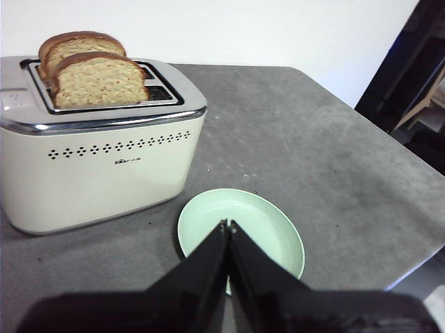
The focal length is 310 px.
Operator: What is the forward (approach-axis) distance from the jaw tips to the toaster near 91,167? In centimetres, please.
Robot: The toaster near 91,167 is 22.3 centimetres ahead.
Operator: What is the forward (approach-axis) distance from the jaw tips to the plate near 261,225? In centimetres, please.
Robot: The plate near 261,225 is 34.7 centimetres ahead.
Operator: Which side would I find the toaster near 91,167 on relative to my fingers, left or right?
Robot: Left, that's it.
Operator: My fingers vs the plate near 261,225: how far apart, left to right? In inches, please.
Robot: 2.2 inches right, approximately.
